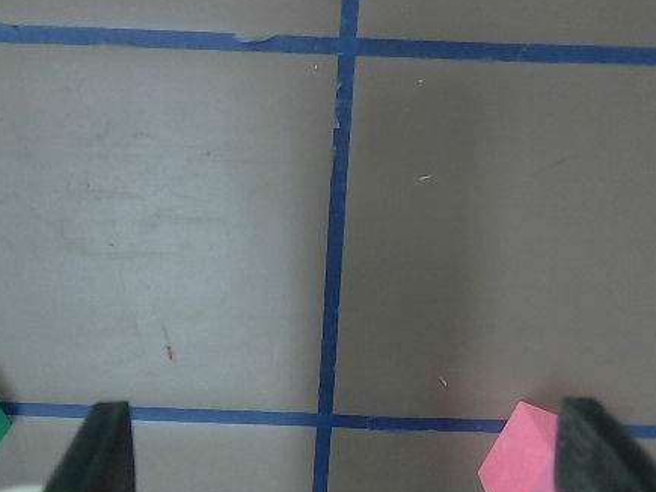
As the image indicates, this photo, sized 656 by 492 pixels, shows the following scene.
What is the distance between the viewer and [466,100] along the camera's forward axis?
41.3 centimetres

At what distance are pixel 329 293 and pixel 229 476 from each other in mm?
147

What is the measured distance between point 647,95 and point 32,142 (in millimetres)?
360

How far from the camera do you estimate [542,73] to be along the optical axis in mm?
410

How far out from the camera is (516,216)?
0.433 meters

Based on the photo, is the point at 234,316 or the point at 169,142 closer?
the point at 169,142

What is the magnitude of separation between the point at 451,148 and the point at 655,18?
132 mm

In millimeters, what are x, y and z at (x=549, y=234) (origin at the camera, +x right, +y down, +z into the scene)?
(135, -7, 437)

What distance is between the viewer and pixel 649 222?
0.438m

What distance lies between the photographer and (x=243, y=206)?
0.425 m

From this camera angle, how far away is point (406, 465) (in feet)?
1.572

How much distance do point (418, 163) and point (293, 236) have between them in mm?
87

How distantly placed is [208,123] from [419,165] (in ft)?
0.417

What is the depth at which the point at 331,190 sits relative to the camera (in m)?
0.425

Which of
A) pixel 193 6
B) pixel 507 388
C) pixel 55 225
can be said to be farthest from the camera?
pixel 507 388

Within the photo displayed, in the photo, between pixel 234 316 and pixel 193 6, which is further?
pixel 234 316

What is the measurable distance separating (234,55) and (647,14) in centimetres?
23.3

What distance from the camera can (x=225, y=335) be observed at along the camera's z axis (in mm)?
448

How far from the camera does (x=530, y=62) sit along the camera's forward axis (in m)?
0.408

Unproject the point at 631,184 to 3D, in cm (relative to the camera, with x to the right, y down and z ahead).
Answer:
(18.1, -3.7, 43.0)

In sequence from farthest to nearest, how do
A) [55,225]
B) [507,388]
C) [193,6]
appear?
[507,388]
[55,225]
[193,6]

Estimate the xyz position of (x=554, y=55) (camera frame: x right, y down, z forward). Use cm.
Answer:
(12.8, -10.9, 40.8)

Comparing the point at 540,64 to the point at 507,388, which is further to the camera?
the point at 507,388
